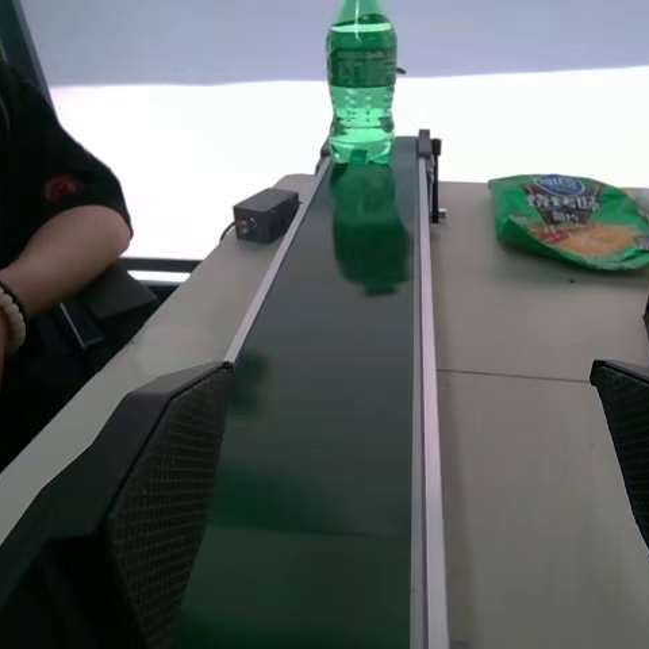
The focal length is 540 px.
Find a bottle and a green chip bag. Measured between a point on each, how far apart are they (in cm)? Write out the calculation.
Bottle: pixel (363, 81), depth ≈ 47.7 cm
Green chip bag: pixel (579, 219), depth ≈ 49.2 cm
Offset in the image plane ≈ 23.4 cm
Depth offset = 49.2 − 47.7 = 1.5 cm
Straight-line distance = √(offset in the image plane² + depth offset²) = √(23.4² + 1.5²) = 23.4 cm
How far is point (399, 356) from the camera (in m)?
0.250
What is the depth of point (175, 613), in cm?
7.1
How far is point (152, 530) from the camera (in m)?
0.066
